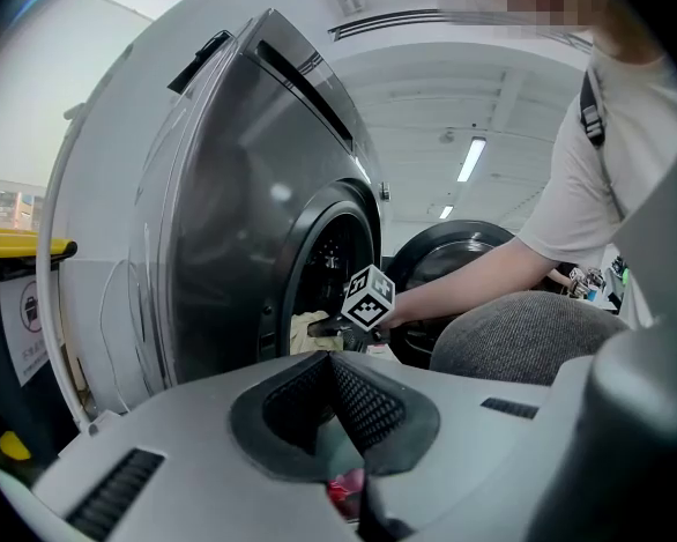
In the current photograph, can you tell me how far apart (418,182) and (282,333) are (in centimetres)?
375.9

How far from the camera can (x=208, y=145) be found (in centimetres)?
7.6

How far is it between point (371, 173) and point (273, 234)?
1.015 feet

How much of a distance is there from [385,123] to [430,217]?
136.68 inches

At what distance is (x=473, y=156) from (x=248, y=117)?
3138 millimetres

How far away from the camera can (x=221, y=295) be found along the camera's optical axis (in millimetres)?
102

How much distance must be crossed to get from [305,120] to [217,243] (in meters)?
0.145

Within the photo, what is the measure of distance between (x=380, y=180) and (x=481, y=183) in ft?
11.614

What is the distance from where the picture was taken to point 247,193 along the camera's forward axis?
107 mm

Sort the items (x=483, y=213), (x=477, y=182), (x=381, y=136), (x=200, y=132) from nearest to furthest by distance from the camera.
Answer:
(x=200, y=132)
(x=381, y=136)
(x=477, y=182)
(x=483, y=213)

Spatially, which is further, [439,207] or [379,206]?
[439,207]

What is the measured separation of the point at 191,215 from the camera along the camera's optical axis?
7.8 cm

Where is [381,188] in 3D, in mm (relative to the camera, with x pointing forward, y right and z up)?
(467, 126, 236)

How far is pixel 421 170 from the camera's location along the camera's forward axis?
264.8 centimetres

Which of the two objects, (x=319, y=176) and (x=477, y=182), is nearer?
(x=319, y=176)

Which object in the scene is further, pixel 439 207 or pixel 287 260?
pixel 439 207

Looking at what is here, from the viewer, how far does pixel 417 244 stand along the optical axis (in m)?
0.464

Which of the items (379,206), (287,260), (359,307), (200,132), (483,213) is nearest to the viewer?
(200,132)

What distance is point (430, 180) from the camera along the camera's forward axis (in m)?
2.894

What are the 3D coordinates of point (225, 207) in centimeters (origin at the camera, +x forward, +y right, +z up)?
(9.6, -7.2, 4.1)

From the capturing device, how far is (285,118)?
0.388ft

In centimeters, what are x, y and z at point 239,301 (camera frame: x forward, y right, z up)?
(11.6, -7.2, -2.2)

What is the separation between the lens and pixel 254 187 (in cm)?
11.1
